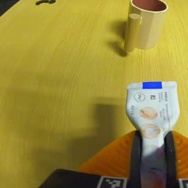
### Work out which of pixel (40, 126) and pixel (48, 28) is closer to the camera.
pixel (40, 126)

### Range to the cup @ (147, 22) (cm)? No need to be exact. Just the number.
28

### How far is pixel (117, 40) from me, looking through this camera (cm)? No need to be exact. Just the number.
36

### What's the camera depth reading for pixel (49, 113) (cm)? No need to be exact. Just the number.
28

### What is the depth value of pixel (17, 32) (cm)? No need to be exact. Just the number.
39

